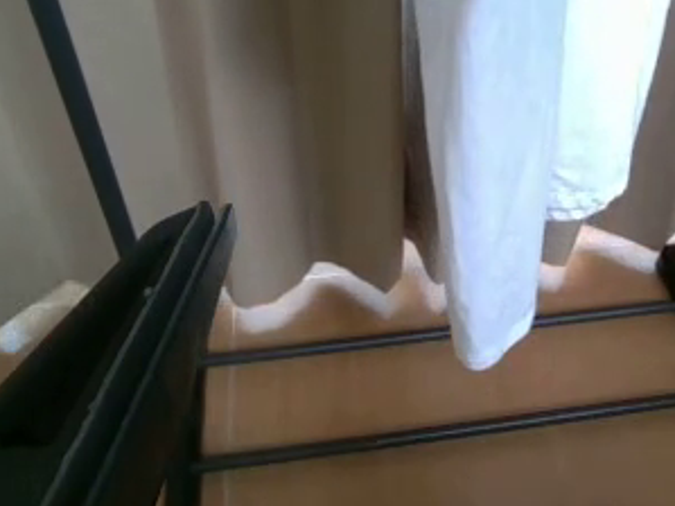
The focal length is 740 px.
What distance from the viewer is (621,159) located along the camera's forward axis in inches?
31.23

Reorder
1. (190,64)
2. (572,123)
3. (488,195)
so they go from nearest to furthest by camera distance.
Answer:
(488,195) < (572,123) < (190,64)

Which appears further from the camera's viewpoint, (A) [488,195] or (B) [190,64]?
(B) [190,64]

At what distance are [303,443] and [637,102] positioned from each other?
60.7cm

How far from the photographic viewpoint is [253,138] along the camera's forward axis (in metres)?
0.97

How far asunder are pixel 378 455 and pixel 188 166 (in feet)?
1.50

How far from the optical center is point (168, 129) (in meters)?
0.97

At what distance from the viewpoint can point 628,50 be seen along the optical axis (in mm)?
688

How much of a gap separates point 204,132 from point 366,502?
1.663 ft

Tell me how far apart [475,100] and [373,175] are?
515mm

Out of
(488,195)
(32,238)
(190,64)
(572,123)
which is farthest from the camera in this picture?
(32,238)

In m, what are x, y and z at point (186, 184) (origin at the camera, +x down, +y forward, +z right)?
(-0.093, 1.038, -0.198)

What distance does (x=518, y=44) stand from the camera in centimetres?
50.6

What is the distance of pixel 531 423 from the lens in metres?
0.98

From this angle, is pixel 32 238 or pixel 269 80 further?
pixel 32 238

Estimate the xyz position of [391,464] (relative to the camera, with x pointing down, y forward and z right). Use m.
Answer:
(0.278, 0.978, 0.074)

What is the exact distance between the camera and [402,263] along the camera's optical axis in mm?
1196

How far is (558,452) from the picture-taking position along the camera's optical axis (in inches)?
37.82

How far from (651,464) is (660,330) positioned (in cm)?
23.3

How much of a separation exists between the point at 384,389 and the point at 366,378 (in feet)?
0.11

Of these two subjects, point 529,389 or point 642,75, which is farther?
point 529,389

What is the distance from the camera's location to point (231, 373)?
111.0 centimetres

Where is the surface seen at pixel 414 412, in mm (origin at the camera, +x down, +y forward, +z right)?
(221, 1026, 109)
